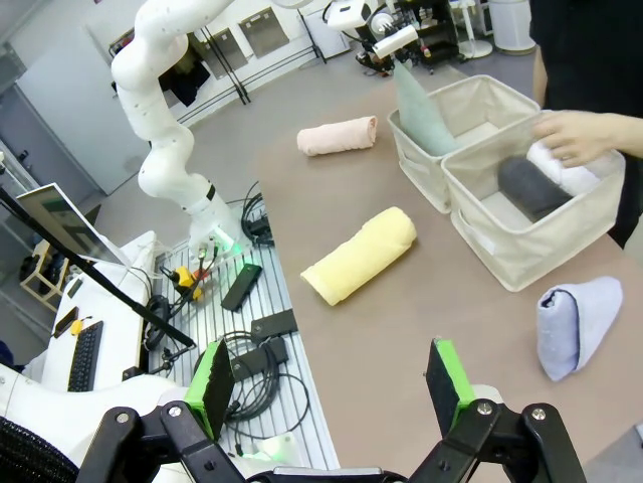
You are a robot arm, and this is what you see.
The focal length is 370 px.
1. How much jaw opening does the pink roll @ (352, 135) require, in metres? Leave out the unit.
0.08
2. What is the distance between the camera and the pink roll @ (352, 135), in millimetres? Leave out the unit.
928
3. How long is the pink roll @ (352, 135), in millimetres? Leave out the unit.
221
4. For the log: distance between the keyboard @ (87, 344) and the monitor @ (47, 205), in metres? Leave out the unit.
0.46
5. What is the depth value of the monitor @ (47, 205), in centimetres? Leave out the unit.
93
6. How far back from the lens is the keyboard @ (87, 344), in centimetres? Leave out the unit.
98
